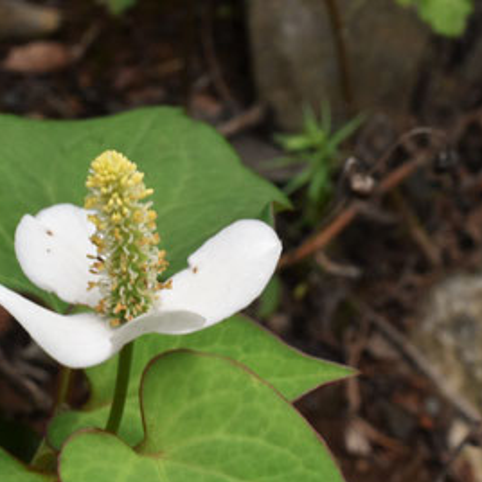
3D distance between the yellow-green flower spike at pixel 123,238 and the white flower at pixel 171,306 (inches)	0.4
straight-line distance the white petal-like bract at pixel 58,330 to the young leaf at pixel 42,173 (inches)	1.5
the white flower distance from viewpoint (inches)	5.9
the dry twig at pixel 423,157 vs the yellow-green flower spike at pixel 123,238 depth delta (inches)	2.9
